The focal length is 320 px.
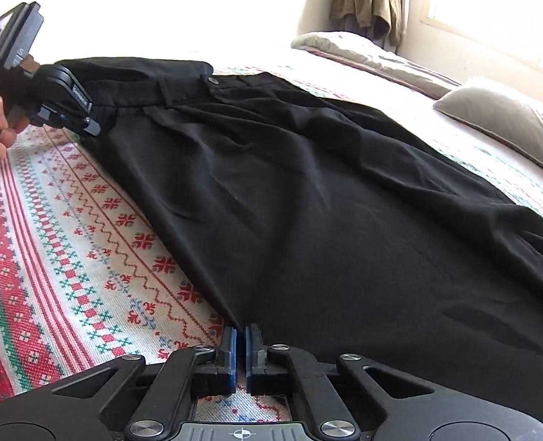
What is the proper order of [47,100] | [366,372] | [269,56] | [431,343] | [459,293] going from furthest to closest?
1. [269,56]
2. [47,100]
3. [459,293]
4. [431,343]
5. [366,372]

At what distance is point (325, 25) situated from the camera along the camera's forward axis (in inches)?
81.66

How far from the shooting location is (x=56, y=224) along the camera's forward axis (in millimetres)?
200

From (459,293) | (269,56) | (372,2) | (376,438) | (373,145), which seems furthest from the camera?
(372,2)

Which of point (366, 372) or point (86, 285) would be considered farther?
point (86, 285)

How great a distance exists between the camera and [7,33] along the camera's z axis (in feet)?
0.582

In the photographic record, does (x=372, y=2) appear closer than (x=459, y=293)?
No

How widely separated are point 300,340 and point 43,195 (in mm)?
236

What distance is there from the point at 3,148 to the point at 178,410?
1.012ft

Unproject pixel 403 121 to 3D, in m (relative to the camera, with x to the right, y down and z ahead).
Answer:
(0.247, -0.189, 0.555)

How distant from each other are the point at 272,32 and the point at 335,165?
1897 mm

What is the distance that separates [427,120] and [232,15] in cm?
143.3

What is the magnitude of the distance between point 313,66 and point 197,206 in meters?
0.856

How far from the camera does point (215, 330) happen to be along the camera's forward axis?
151 mm

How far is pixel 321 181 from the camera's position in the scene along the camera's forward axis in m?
0.272

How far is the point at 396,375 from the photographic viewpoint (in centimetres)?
7.5

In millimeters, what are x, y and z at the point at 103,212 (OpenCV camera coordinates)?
(-124, -8, 219)

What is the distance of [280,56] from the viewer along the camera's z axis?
3.209ft

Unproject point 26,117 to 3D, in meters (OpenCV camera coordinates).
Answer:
(-0.237, -0.111, 0.243)

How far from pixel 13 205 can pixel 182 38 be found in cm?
155.1

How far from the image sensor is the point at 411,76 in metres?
1.001

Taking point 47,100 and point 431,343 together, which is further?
point 47,100

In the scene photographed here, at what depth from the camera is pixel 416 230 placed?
0.245 metres
